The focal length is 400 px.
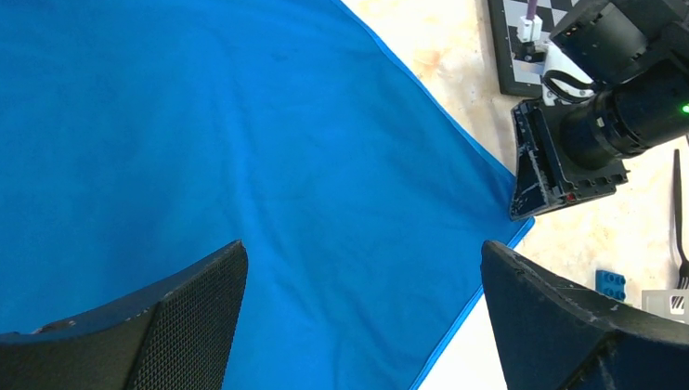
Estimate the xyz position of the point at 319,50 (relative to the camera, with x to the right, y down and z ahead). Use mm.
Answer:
(-24, -145, 405)

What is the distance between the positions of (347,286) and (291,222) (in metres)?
0.076

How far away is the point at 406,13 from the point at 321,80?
138 millimetres

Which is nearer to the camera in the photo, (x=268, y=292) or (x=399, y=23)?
(x=268, y=292)

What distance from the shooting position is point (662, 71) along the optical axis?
252mm

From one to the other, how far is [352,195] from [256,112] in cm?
11.6

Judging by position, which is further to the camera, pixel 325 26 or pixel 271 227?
pixel 325 26

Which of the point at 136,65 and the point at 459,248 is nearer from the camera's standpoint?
the point at 136,65

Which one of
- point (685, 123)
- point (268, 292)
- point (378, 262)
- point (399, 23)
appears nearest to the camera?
point (685, 123)

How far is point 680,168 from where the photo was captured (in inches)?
20.15

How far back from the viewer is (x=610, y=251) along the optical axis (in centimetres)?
45.0

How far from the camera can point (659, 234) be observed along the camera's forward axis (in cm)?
47.8

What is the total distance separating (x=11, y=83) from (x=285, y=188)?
226 mm

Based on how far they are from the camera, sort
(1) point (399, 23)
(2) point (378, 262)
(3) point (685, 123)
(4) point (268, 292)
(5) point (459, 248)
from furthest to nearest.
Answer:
1. (1) point (399, 23)
2. (5) point (459, 248)
3. (2) point (378, 262)
4. (4) point (268, 292)
5. (3) point (685, 123)

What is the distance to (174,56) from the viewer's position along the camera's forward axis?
1.195 ft

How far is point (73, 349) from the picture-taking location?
0.063 meters

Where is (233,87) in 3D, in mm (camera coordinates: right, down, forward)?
(-101, -98, 372)

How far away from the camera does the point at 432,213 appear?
397mm

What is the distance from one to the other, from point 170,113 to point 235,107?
55 mm

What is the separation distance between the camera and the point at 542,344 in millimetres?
94

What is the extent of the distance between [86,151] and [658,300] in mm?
574

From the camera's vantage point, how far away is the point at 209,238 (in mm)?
337

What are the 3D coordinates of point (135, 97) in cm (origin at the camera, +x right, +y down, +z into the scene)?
(-17.7, -8.3, 34.7)
